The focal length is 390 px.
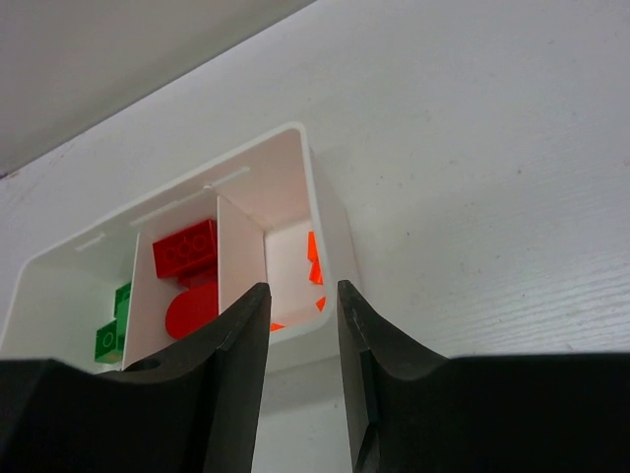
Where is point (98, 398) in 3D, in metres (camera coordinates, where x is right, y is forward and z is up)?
(-0.023, 0.040, -0.017)

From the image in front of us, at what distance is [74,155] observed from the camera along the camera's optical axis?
2.008 feet

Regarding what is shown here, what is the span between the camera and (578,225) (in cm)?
23.8

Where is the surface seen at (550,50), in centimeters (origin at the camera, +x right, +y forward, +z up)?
(18.0, 29.6, 14.5)

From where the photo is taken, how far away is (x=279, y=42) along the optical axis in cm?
47.2

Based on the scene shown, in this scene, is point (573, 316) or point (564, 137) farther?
point (564, 137)

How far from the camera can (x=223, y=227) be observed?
287 mm

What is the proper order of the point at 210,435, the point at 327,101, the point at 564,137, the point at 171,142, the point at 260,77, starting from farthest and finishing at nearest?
the point at 171,142, the point at 260,77, the point at 327,101, the point at 564,137, the point at 210,435

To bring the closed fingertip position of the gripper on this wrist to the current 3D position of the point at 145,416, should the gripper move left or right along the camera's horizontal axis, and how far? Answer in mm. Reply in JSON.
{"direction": "left", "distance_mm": 17}

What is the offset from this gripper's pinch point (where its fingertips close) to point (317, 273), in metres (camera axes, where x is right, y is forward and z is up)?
(0.006, 0.147, -0.007)

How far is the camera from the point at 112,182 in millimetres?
519

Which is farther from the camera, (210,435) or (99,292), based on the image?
(99,292)

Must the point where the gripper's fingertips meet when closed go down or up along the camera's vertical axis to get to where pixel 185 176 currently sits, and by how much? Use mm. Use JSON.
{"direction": "up", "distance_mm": 65}

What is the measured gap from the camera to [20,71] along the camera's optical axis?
559 millimetres

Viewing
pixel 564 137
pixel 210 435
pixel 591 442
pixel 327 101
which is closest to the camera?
pixel 591 442

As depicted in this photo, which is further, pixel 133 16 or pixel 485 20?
pixel 133 16

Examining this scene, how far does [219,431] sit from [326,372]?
210 millimetres

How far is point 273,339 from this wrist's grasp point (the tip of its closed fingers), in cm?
5.9

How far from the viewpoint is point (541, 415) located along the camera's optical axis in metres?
0.030

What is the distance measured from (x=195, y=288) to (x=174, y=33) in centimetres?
39.6

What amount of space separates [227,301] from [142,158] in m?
0.336

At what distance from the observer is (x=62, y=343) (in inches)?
13.83

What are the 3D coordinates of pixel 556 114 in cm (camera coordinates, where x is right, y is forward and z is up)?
(17.0, 27.3, 8.8)

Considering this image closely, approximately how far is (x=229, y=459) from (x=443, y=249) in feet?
0.725

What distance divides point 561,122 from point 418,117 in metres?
0.105

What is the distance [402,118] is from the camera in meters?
0.336

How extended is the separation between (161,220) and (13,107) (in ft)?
1.662
